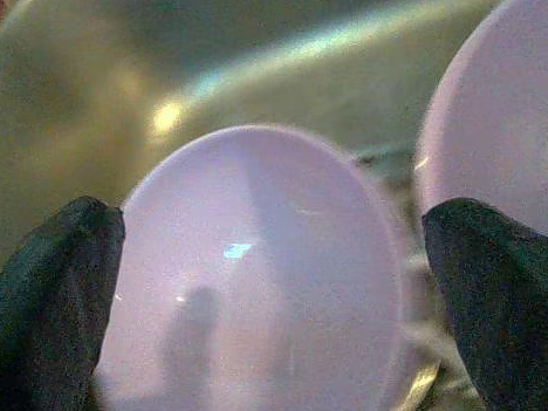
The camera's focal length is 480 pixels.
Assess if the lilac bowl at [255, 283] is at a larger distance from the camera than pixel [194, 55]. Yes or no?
no

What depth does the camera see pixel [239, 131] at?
Estimated at 20 centimeters.

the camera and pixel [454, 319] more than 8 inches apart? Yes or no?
no

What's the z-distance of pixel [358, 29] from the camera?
Maybe 30 centimeters.

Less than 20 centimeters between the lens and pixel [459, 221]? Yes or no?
yes

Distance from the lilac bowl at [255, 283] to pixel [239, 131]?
It comes to 7 centimeters.

